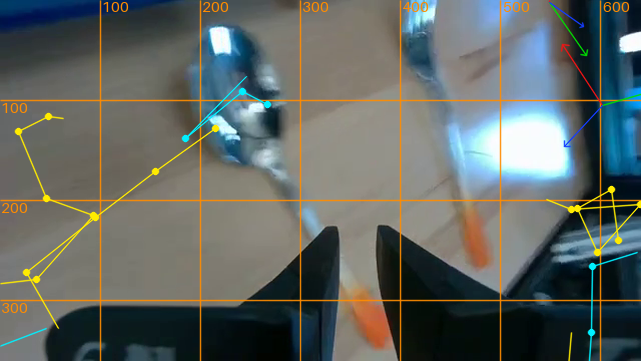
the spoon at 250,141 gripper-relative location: left by 4 cm / up by 3 cm / forward by 3 cm
